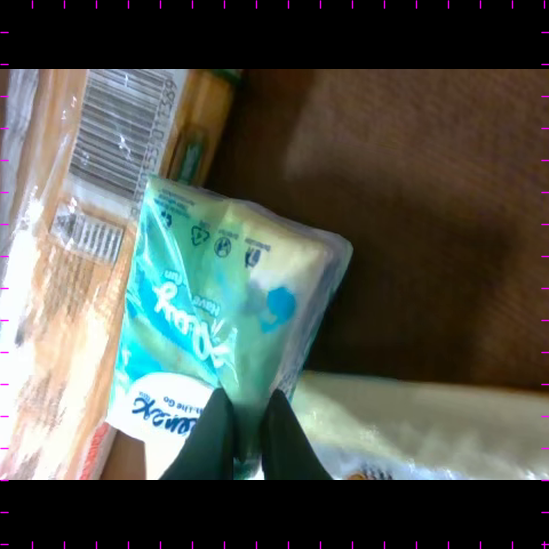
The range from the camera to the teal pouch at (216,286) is 8.2 cm.
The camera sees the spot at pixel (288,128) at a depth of 10.6 cm.
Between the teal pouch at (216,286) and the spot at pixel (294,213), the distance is 3.8 cm.
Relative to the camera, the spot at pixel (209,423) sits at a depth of 7.3 cm.
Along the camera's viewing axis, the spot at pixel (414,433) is 8.8 cm out.
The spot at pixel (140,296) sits 9.3 cm from the camera.
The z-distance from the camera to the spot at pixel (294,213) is 10.8 cm.
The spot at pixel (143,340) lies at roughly 9.5 cm from the camera.
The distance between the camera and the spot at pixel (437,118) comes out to 8.9 cm.
